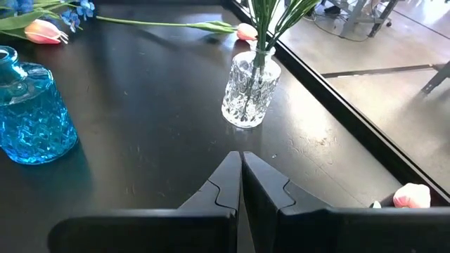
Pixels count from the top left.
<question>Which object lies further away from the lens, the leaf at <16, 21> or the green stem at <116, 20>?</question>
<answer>the green stem</answer>
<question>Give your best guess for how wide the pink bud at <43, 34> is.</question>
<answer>0.034 metres</answer>
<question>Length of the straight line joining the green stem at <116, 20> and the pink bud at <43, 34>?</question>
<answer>0.141 metres</answer>
